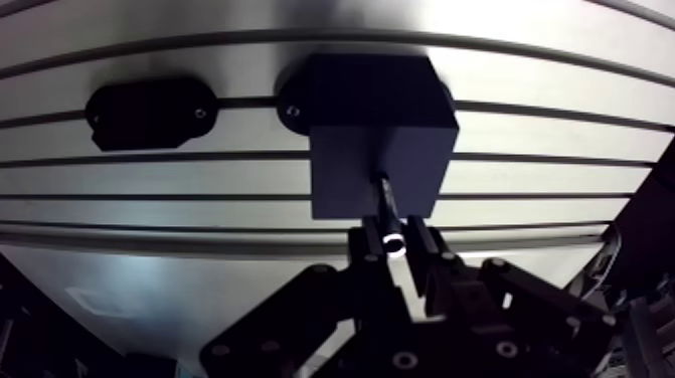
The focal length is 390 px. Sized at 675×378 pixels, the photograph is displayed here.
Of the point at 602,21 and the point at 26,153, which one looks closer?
the point at 602,21

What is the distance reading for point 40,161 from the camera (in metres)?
0.285

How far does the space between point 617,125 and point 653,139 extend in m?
0.063

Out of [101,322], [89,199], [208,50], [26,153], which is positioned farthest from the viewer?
[101,322]

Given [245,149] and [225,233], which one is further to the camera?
[225,233]

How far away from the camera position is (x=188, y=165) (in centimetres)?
29.4

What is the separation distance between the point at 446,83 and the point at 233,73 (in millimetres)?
139

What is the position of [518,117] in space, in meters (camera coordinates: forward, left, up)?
(0.266, -0.137, 0.054)

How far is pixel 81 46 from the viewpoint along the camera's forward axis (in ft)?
0.665

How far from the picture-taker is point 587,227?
388 mm

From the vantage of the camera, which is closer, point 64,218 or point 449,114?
point 449,114

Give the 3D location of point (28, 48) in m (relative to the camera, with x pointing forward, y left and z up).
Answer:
(0.194, 0.217, 0.101)

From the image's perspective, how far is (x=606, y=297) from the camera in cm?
290.8

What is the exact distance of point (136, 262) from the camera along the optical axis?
15.16 inches

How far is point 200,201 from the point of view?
330 millimetres

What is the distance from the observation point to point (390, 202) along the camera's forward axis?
0.615 ft

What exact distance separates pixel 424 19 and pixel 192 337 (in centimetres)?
57.8

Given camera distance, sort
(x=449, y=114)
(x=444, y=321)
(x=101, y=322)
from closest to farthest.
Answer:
(x=444, y=321), (x=449, y=114), (x=101, y=322)

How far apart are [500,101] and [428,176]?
0.326ft

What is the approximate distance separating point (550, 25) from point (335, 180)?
0.566 feet

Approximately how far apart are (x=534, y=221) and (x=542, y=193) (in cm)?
4.4

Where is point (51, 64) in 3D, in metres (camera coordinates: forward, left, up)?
(0.212, 0.206, 0.091)

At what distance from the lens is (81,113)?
250mm
